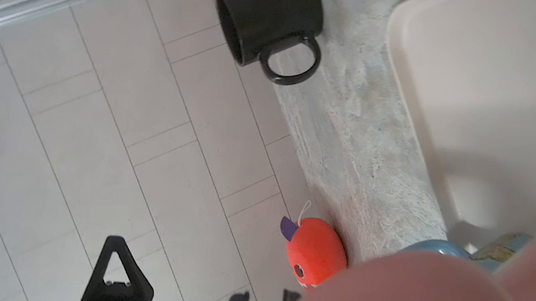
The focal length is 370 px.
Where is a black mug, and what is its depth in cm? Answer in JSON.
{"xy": [270, 10], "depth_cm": 37.8}
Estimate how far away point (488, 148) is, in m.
0.239
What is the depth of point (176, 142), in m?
0.729
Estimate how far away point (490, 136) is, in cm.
23.5
